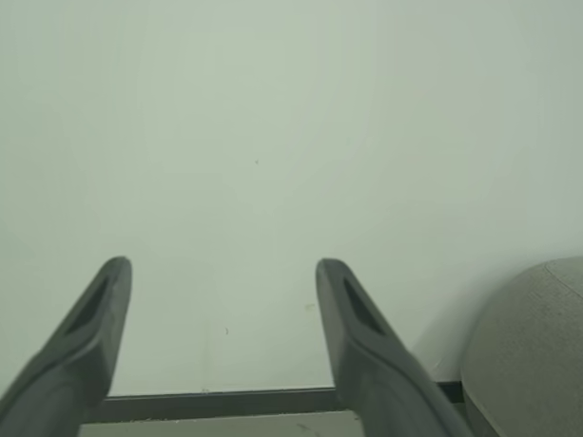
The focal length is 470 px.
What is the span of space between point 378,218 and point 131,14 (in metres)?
0.372

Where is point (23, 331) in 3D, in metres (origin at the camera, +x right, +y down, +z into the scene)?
(-0.338, 0.144, 0.545)

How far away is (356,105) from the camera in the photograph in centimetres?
53.5

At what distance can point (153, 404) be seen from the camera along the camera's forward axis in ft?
2.131

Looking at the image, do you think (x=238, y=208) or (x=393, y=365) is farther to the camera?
(x=238, y=208)

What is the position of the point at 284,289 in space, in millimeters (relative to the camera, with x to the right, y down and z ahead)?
(-9, 95, 622)

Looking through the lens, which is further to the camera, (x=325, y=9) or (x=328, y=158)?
(x=328, y=158)

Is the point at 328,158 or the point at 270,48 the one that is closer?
the point at 270,48

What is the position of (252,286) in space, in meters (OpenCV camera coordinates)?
(-0.051, 0.090, 0.608)

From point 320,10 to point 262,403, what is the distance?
54.1 cm

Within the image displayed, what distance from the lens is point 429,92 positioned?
1.805ft

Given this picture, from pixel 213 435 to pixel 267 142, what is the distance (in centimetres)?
42.5

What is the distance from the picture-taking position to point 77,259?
0.523 metres

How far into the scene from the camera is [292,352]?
67.7 centimetres

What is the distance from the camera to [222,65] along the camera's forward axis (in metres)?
0.476

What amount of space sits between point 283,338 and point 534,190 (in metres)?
0.383

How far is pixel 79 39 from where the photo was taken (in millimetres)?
426

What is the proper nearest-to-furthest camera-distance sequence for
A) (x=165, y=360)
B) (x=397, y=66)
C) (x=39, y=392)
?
(x=39, y=392) < (x=397, y=66) < (x=165, y=360)

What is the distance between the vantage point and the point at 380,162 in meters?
0.575

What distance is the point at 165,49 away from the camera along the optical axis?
453 millimetres

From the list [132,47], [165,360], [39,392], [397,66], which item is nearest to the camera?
[39,392]

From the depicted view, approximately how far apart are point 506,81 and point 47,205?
0.541m

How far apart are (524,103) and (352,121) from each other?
0.211 metres
